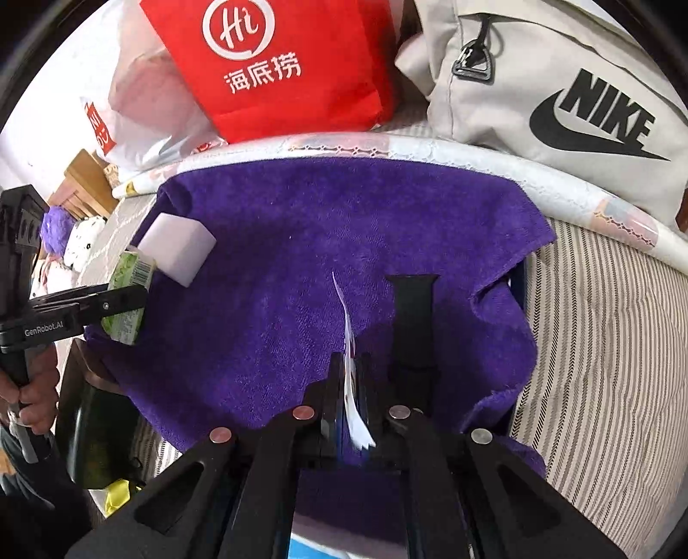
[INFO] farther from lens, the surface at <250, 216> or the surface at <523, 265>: the surface at <250, 216>
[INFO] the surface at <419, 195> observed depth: 0.162 m
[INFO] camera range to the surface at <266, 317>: 0.168 m
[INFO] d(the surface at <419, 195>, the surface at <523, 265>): 0.081 m
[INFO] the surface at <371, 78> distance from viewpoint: 0.180 m
